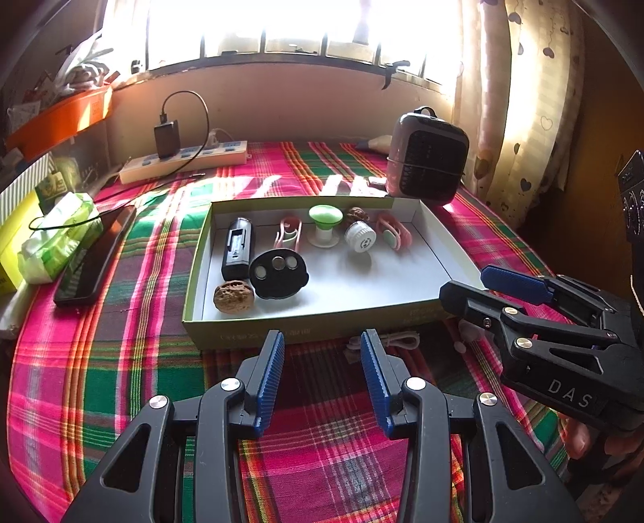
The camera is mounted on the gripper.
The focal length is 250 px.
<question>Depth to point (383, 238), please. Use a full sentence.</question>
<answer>In this image, the depth of point (383, 238) is roughly 0.266 metres.</answer>
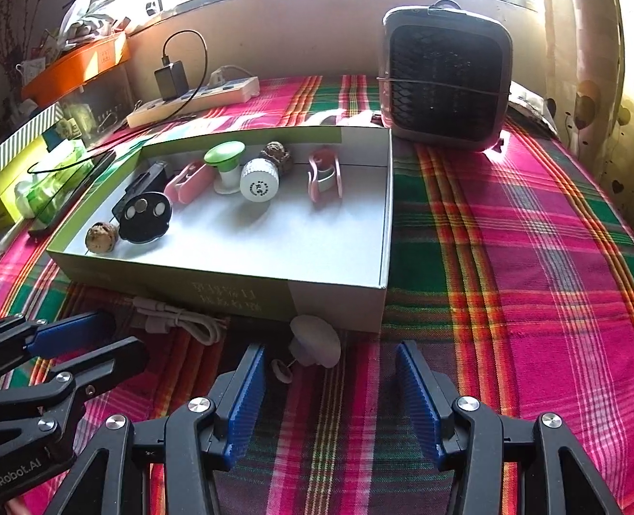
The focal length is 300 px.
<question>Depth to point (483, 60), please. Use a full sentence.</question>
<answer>In this image, the depth of point (483, 60) is roughly 0.168 metres.</answer>
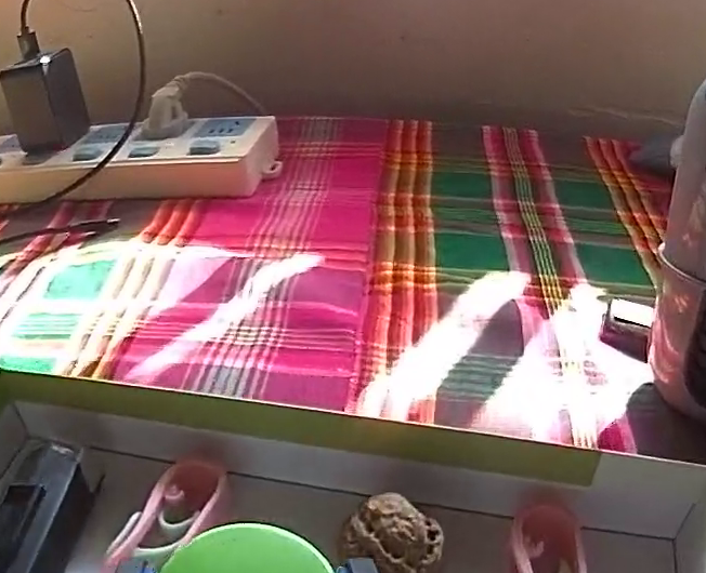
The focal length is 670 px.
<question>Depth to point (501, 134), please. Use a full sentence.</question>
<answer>In this image, the depth of point (501, 134) is roughly 0.462 metres.</answer>
